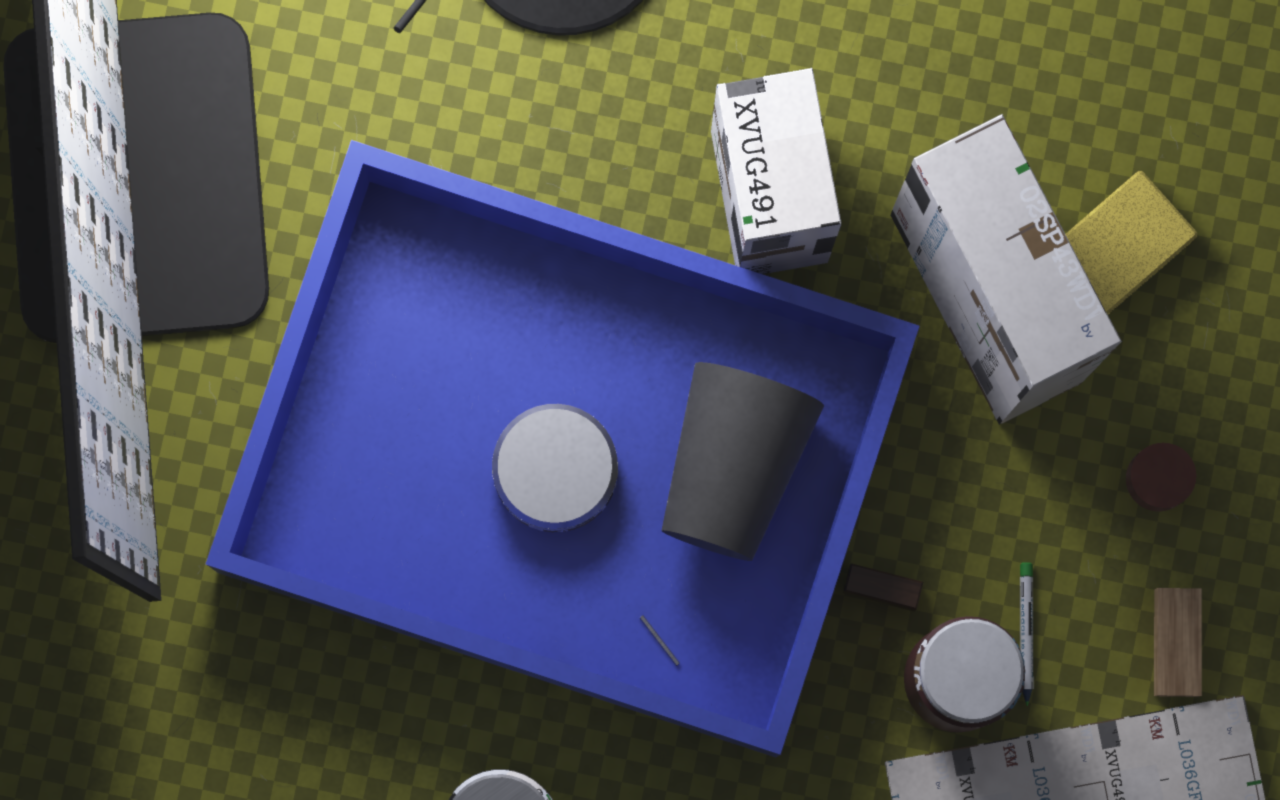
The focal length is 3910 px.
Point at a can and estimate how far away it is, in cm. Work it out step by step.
Position in the image: (555, 467)
Opposite edges: (555, 404), (555, 531)
Size in pixels = 531 - 404 = 127 px
True size ≈ 8.6 cm
Depth = focal length · true size / size in pixels = 3910 · 8.6 / 127 = 264.8 cm
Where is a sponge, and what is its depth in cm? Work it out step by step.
Position in the image: (1129, 239)
Opposite edges: (1096, 208), (1153, 275)
Size in pixels = √((1153 - 1096)² + (275 - 208)²) = 88 px
True size ≈ 6.0 cm
Depth = focal length · true size / size in pixels = 3910 · 6.0 / 88 = 266.6 cm
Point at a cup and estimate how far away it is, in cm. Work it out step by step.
Position in the image: (735, 458)
Opposite edges: (704, 548), (762, 377)
Size in pixels = √((762 - 704)² + (548 - 377)²) = 181 px
True size ≈ 12.0 cm
Depth = focal length · true size / size in pixels = 3910 · 12.0 / 181 = 259.2 cm
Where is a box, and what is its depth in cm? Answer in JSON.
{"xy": [775, 172], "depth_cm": 252.8}
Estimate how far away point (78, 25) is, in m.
2.395
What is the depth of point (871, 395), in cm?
267.5
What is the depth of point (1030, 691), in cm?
264.8
